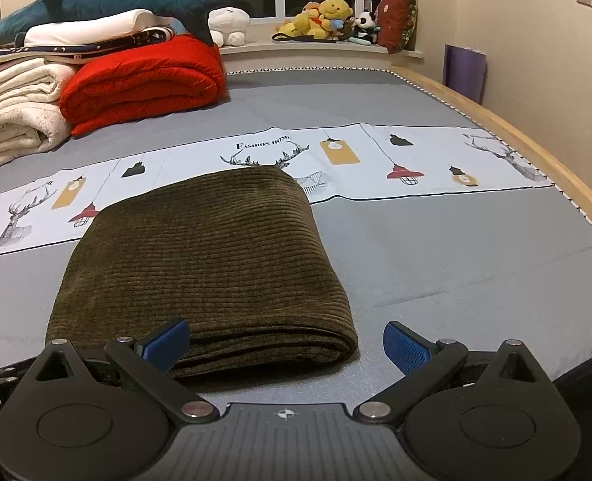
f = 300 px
<question>camera to the point at (81, 285) distance pls
Report lengths in millimetres.</question>
<answer>Around 276 mm</answer>
<question>camera to the point at (325, 102) distance pls
Report lengths in millimetres.</question>
<answer>Around 900 mm</answer>
<question>camera to the point at (348, 34) distance pls
Report lengths in millimetres.</question>
<answer>Around 1394 mm</answer>
<question>camera to the point at (384, 191) distance pls
Report lengths in millimetres.</question>
<answer>Around 505 mm</answer>
<question>camera to the point at (466, 73) distance pls
Report lengths in millimetres.</question>
<answer>Around 1110 mm</answer>
<question>camera to the point at (331, 366) distance pls
Report lengths in millimetres.</question>
<answer>Around 267 mm</answer>
